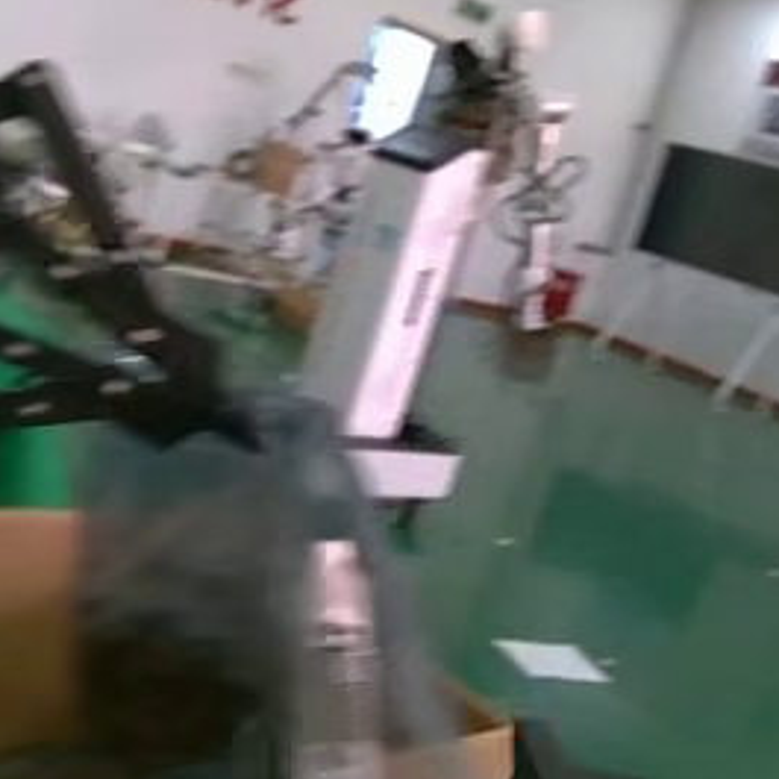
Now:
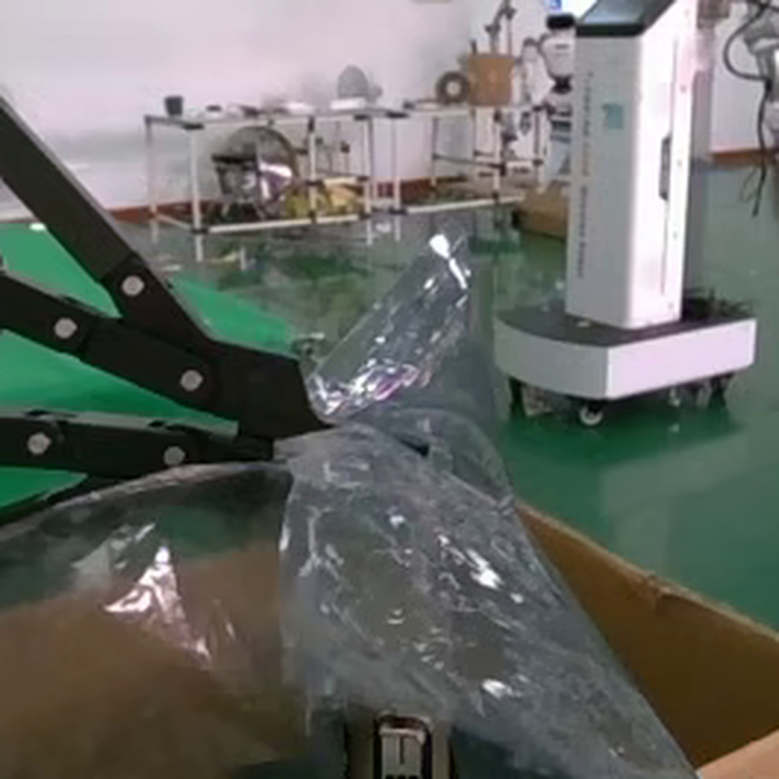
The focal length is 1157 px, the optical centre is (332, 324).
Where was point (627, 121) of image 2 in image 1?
[397, 246]
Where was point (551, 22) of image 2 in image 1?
[348, 133]
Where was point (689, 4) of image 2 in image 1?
[476, 160]
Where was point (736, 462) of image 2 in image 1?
[408, 581]
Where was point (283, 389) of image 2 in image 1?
[205, 364]
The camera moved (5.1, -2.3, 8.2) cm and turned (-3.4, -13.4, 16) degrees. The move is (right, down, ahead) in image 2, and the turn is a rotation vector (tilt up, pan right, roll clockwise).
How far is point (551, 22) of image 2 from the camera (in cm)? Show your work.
Same point in image 1: (348, 133)
Lens distortion: small
With the camera's turn undone = (348, 133) rotated by (3.4, 13.4, -16) degrees = (557, 21)
Disparity in x = 557 - 551 = 6 px, too small to triangulate
Depth ~ 682.1 cm
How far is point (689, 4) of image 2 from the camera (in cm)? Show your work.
Same point in image 1: (476, 160)
Lens distortion: small
With the camera's turn undone = (476, 160) rotated by (3.4, 13.4, -16) degrees = (698, 4)
Disparity in x = 698 - 689 = 9 px, too small to triangulate
Depth ~ 309.9 cm
